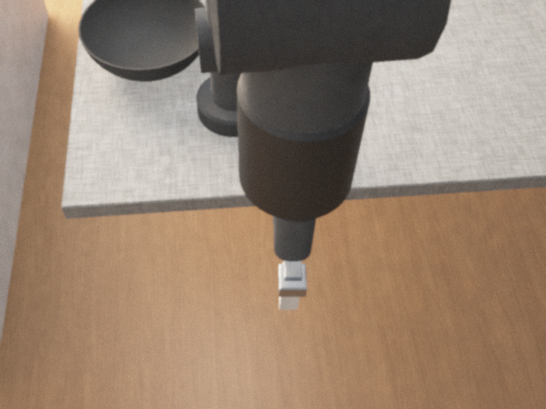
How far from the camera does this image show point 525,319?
1577mm

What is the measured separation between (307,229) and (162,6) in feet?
2.53

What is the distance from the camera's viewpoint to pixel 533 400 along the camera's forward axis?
4.803ft

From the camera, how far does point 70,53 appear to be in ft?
6.75

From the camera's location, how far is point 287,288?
407 millimetres

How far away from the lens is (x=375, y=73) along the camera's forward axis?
3.350 feet

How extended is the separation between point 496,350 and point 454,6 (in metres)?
0.83

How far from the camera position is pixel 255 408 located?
143.6 cm

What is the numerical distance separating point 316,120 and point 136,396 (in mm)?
1275

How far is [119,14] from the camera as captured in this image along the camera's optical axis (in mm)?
1033

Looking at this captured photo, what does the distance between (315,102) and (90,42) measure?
2.563ft

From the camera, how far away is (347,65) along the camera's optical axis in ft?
0.92

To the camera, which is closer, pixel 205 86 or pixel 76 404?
pixel 205 86

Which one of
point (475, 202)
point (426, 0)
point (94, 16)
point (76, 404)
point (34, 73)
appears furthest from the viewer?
point (34, 73)

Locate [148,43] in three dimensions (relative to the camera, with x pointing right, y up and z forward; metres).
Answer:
(-0.201, 0.260, 1.039)

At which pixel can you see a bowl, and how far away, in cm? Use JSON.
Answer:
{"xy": [141, 37], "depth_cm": 104.5}

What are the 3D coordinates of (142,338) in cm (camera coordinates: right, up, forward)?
(-30.8, -31.8, 152.1)

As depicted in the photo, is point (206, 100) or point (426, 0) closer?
point (426, 0)
